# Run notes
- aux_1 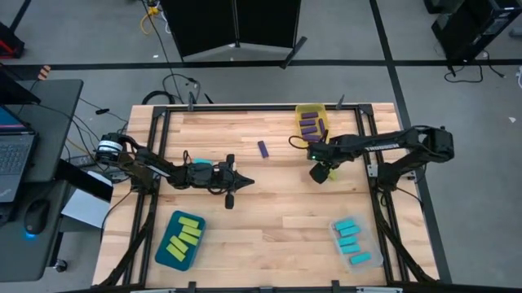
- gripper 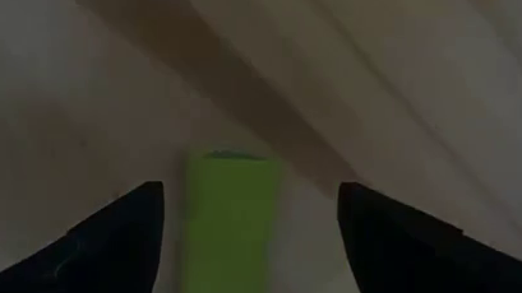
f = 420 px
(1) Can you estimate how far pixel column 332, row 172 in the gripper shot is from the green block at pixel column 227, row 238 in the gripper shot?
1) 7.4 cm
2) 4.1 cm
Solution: 2
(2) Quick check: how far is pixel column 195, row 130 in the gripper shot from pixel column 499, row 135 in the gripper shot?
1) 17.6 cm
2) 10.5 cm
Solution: 2
